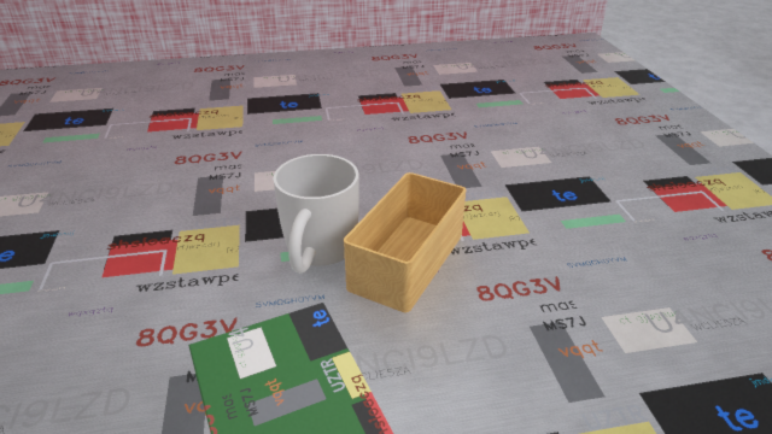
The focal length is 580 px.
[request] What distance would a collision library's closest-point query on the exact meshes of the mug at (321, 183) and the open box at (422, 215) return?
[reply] 15 mm
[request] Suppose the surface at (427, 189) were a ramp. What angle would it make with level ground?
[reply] 90 degrees
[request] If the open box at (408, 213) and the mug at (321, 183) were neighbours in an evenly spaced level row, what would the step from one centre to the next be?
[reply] 84 mm
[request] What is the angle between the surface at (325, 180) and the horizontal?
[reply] 88 degrees
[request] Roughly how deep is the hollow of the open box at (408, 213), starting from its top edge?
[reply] 51 mm
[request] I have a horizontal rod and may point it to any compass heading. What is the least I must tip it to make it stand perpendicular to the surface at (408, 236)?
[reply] 90 degrees
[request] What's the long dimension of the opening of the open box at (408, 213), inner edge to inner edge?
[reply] 118 mm
